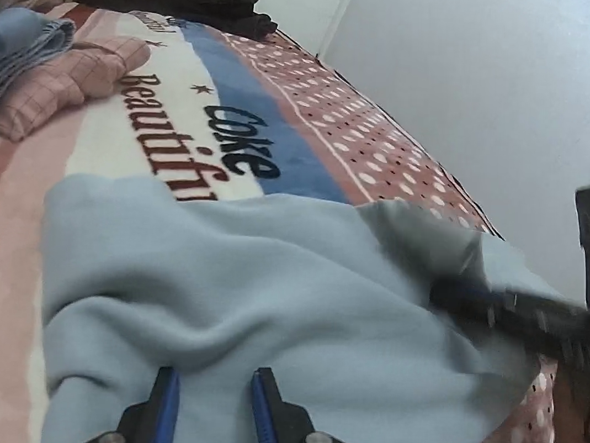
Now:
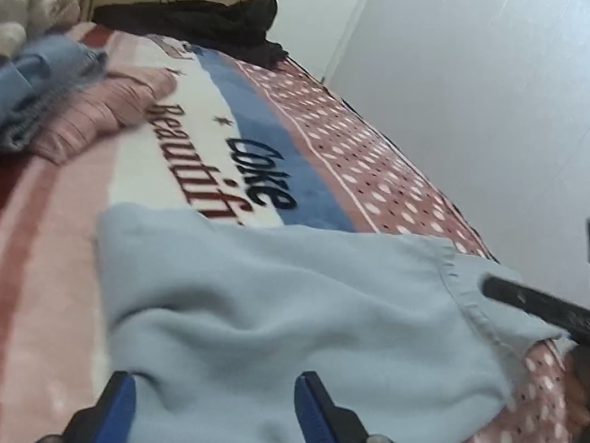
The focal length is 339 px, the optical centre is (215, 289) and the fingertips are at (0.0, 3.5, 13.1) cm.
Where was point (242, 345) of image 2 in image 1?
[197, 339]
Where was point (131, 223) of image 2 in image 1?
[77, 197]
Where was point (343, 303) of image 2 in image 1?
[326, 287]
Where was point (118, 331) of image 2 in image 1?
[52, 324]
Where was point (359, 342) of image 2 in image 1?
[349, 336]
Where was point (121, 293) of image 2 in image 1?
[55, 279]
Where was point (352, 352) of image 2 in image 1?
[340, 348]
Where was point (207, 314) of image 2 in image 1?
[156, 303]
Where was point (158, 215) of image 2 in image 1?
[110, 186]
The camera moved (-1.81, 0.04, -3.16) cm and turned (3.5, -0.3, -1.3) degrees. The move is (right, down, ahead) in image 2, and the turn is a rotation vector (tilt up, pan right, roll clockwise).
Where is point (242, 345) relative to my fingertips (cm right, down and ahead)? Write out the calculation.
Same point in image 1: (197, 339)
Lens distortion: small
Without the rotation = (197, 339) rotated by (-3.5, 0.3, 1.3) degrees = (197, 360)
Disparity in x = 197 - 242 = -45 px
Pixels from centre = 197 - 215 = -18 px
Depth = (focal length · move right - pixels from centre · move ahead) / disparity = (339 · (-1.81) - (-18) · (-3.16)) / (-45) = (-613.59 - 56.88) / (-45) = -670.47 / (-45) = 14.9 cm
Right of the camera = (x - centre x) · depth / focal length = (242 - 215) · 14.9 / 339 = 1.2 cm
Down from the camera = (y - centre y) · depth / focal length = (345 - 289) · 14.9 / 339 = 2.5 cm
From the fingertips = (right, down, depth) - fingertips = (1.2, 2.5, 14.9) - (0.0, 3.5, 13.1) = (1.2, -1.0, 1.8) cm
If I closed now, would that point be between the fingertips? no
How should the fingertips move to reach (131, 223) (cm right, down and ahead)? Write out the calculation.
Same point in image 1: (77, 197)
Lens distortion: too large to triangulate
Depth ≈ 18.1 cm
Right of the camera ≈ -4.7 cm
Down from the camera ≈ -3.6 cm
From the fingertips = (right, down, depth) - fingertips = (-4.7, -3.6, 18.1) - (0.0, 3.5, 13.1) = (-4.7, -7.1, 5.0) cm
If I closed now, would that point be between the fingertips? no
